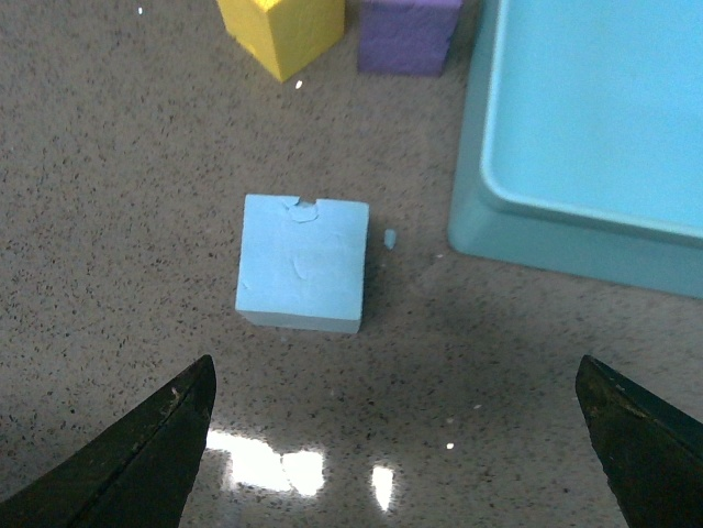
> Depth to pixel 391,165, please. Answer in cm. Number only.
27.9
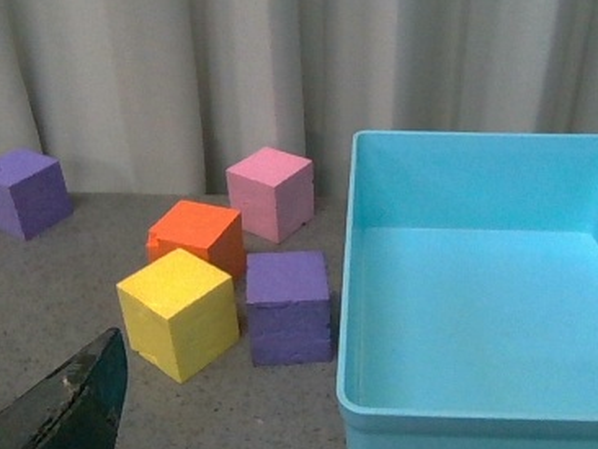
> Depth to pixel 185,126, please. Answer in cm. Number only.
68.0
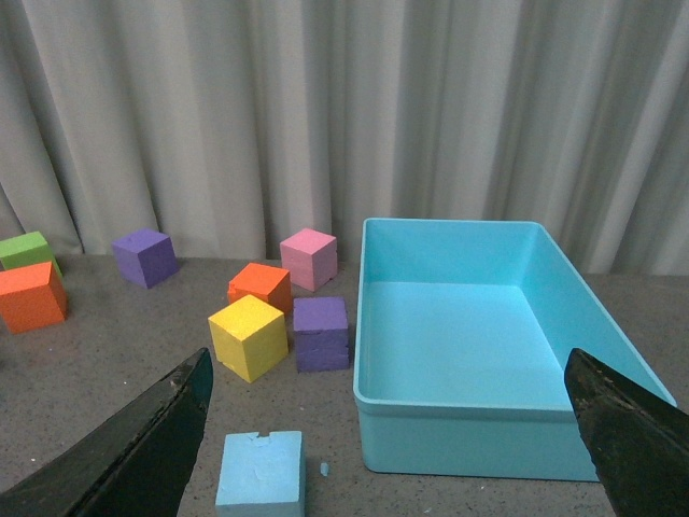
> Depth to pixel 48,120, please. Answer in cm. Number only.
62.3
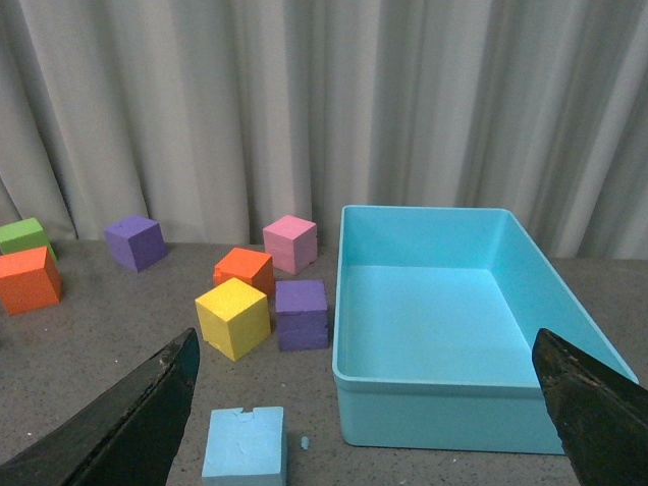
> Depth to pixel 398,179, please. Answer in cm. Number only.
69.3
